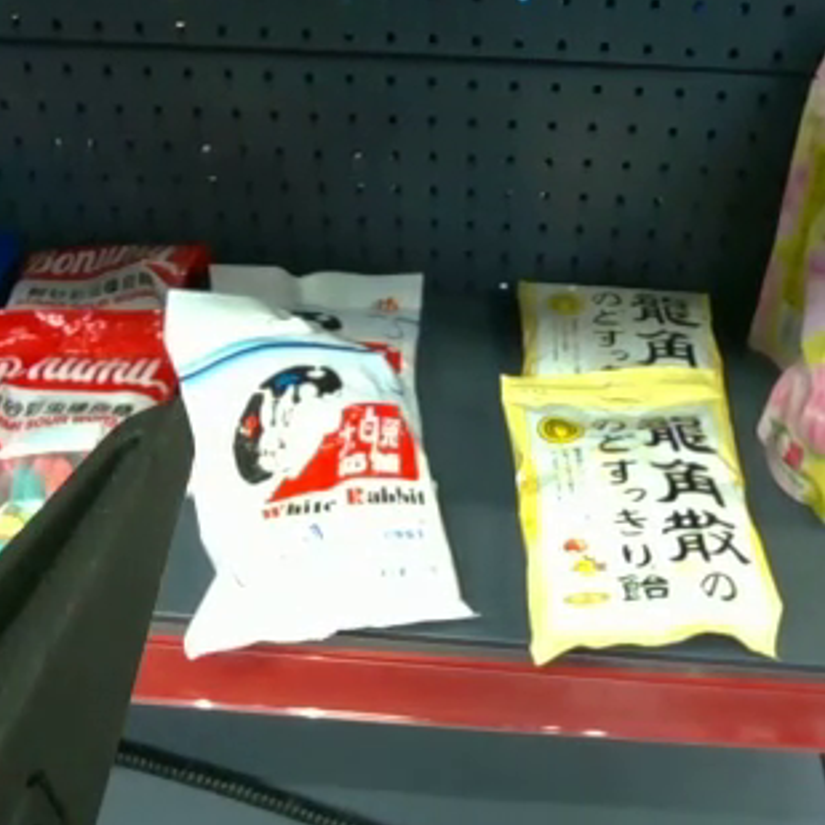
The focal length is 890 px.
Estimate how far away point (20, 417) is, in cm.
48.7
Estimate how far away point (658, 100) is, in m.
0.512
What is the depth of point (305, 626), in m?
0.414
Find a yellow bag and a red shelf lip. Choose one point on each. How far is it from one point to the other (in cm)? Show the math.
Yellow bag: pixel (647, 564), depth ≈ 44.9 cm
Red shelf lip: pixel (700, 703), depth ≈ 43.5 cm
Offset across the image ≈ 7.1 cm
Depth offset = 44.9 − 43.5 = 1.4 cm
Straight-line distance = √(offset across the image² + depth offset²) = √(7.1² + 1.4²) = 7.2 cm
